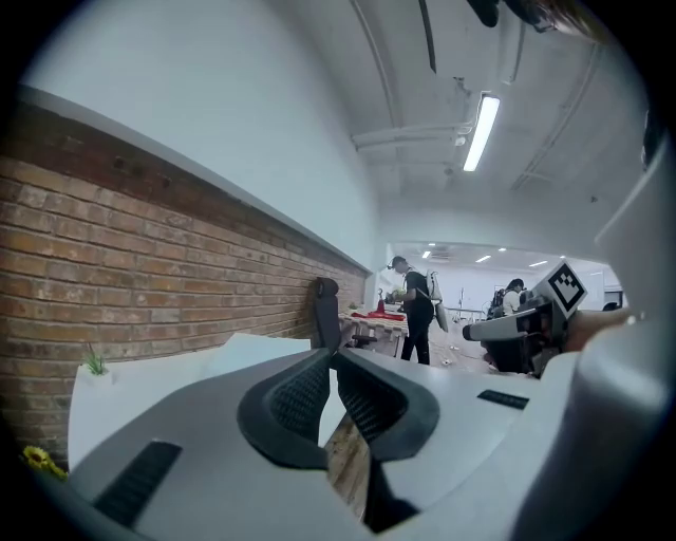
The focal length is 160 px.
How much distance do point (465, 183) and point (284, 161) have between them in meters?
3.535

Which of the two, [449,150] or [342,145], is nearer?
[342,145]

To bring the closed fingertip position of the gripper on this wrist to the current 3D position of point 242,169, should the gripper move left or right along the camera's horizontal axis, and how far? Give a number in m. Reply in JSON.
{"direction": "left", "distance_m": 0.369}

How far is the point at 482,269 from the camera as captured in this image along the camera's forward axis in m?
5.635

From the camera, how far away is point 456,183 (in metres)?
2.503

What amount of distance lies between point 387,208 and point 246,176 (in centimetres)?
309.7

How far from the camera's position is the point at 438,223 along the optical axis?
2.685 meters

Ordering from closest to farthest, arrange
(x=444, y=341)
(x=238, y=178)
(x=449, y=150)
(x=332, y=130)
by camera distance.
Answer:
(x=238, y=178) < (x=332, y=130) < (x=449, y=150) < (x=444, y=341)

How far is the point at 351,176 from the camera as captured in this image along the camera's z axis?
1.596 meters

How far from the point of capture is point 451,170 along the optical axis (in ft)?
5.939

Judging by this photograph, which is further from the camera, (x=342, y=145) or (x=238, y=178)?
(x=342, y=145)

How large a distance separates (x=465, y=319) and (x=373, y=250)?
20.608 feet

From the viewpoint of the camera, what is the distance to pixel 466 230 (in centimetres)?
246.2

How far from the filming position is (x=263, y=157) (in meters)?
0.590

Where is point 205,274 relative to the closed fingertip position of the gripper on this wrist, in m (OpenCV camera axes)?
(-0.537, -0.041, 0.440)

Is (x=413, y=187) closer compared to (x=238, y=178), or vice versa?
(x=238, y=178)

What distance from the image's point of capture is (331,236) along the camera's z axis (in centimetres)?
126.7

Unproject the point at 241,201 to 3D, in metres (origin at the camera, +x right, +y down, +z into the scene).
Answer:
(-0.449, -0.338, 0.669)

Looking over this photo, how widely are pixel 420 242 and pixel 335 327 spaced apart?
2.428 metres

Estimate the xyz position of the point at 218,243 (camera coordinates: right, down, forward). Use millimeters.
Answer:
(-501, -120, 593)

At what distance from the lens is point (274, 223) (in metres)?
0.883

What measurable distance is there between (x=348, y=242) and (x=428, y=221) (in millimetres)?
2135

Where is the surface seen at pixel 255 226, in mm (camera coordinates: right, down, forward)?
(-413, -232, 763)

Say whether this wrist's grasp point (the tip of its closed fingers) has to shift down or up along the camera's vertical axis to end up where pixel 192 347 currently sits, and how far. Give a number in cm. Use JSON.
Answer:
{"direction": "down", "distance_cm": 25.8}

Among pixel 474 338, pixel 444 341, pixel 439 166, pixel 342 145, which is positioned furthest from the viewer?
pixel 444 341

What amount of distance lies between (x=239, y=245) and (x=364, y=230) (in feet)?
6.069

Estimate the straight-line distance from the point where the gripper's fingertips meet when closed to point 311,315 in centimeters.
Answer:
128.1
